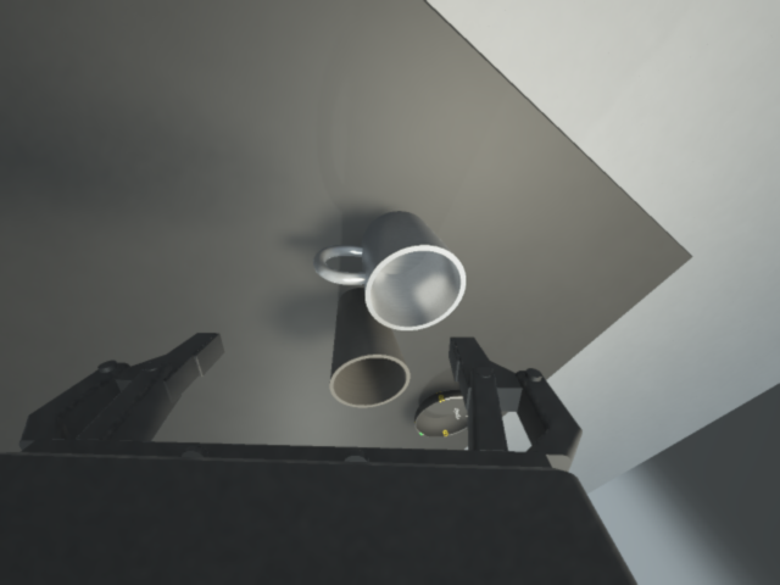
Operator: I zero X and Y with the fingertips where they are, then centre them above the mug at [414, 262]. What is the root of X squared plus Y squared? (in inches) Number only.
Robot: 3.1
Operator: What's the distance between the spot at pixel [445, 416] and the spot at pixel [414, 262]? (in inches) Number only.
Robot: 12.1
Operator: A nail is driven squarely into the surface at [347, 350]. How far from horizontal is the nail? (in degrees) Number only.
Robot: 6
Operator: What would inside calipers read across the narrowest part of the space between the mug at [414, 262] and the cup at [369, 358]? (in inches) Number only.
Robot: 0.4
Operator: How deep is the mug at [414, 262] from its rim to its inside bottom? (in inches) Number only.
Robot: 3.1
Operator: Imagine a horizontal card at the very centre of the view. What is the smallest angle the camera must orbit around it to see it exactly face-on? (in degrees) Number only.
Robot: 37
